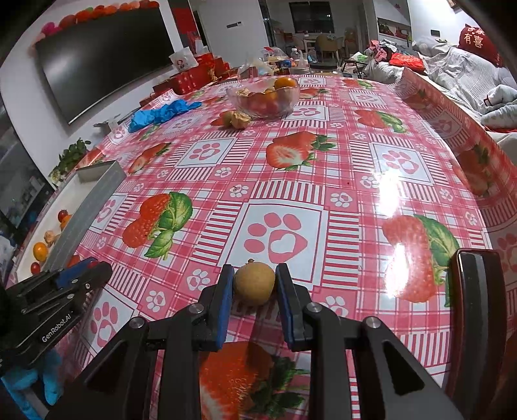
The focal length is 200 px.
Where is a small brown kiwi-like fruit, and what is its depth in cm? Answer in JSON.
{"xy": [254, 283], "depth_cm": 10.7}
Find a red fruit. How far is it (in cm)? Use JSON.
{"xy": [135, 235], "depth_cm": 18.7}
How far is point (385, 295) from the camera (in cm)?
10.4
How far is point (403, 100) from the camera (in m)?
0.289
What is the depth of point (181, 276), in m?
0.146
